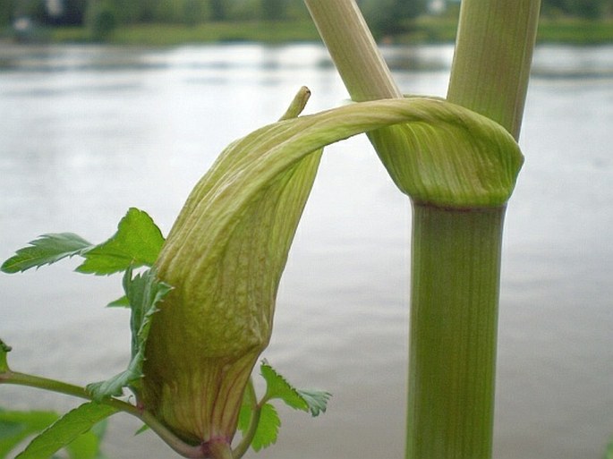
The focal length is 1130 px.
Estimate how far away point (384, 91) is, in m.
0.262
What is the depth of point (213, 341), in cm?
24.2
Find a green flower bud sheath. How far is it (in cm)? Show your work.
Pixel: (259, 241)
Edges: (139, 396), (431, 98)
Size in the image = √((431 − 139)² + (396 − 98)²) = 417 px
True size ≈ 9.0 cm
Distance from the camera = focal length × true size / size in the image = 1130 × 9.0 / 417 = 24.4 cm
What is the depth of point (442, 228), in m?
0.262
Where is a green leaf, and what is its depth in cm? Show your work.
Pixel: (140, 328)
Edges: (114, 395), (154, 268)
Size in the image = √((154 − 114)² + (395 − 268)²) = 133 px
True size ≈ 2.9 cm
Distance from the camera = focal length × true size / size in the image = 1130 × 2.9 / 133 = 24.6 cm
